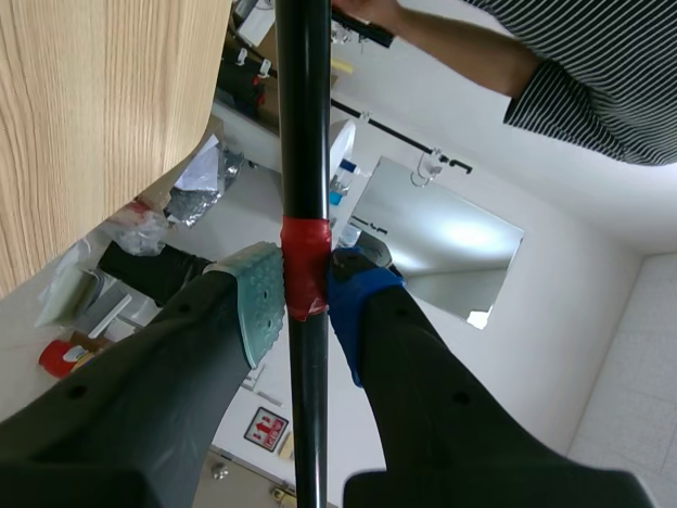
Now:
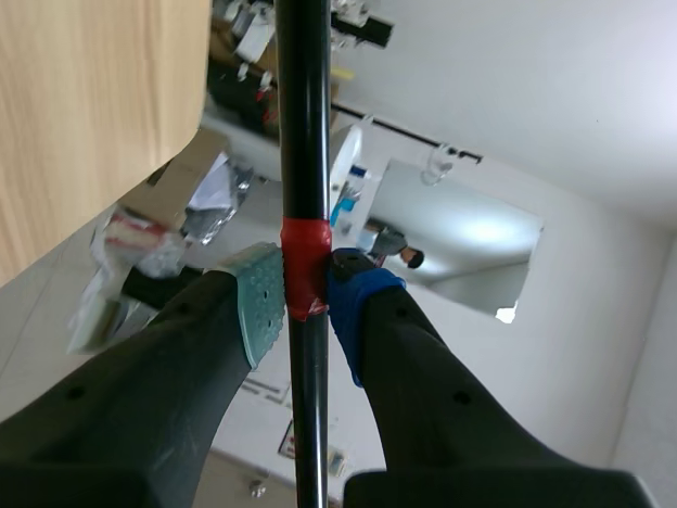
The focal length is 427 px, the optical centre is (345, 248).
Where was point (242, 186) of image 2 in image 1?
[231, 170]
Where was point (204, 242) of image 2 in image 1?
[187, 224]
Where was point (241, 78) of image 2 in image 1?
[240, 63]
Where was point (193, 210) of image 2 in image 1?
[179, 190]
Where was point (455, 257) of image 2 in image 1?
[433, 257]
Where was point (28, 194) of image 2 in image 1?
[35, 213]
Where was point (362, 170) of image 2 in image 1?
[352, 165]
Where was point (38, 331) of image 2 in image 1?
[8, 301]
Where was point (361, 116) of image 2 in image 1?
[358, 115]
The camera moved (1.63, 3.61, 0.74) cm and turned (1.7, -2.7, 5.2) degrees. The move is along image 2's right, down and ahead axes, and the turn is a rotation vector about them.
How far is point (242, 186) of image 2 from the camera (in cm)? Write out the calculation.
Match in image 1: (231, 170)
Lens distortion: small
Corrected for the turn = (231, 170) rotated by (-1.7, 2.7, -5.2) degrees = (247, 193)
Parallax in y = 193 − 186 = 7 px, too small to triangulate
Depth by eye ≈ 200.7 cm
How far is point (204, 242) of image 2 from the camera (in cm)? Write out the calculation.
Match in image 1: (187, 224)
Lens distortion: small
Corrected for the turn = (187, 224) rotated by (-1.7, 2.7, -5.2) degrees = (209, 250)
Parallax in y = 250 − 242 = 8 px, too small to triangulate
Depth by eye ≈ 190.5 cm
